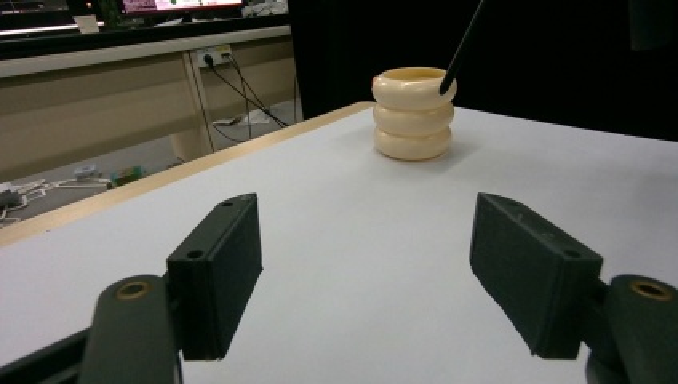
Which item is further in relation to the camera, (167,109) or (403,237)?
(167,109)

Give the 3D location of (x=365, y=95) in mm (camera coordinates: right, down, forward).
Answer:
(101, -371, 1331)

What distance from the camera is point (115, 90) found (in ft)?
4.74

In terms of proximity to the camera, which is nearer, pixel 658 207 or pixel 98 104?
pixel 658 207

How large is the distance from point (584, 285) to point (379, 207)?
0.948ft

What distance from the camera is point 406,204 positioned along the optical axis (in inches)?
14.16

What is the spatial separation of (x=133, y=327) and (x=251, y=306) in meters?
0.21

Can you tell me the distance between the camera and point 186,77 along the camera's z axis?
1.58 metres

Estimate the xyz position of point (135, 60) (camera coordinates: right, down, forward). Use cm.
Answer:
(-85.4, -55.3, 144.2)

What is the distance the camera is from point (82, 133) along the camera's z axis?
55.73 inches

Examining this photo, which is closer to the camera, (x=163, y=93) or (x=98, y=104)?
(x=98, y=104)

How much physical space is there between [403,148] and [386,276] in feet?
0.67

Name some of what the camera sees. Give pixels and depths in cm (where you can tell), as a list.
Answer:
- brush (459, 48)
- cup (413, 116): 41.0 cm

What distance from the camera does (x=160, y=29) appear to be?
1.41m

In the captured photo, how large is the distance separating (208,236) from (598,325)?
0.264ft

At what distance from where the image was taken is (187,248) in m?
0.07

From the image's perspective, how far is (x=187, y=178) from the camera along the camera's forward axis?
43.8cm

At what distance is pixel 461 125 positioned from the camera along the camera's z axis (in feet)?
1.77
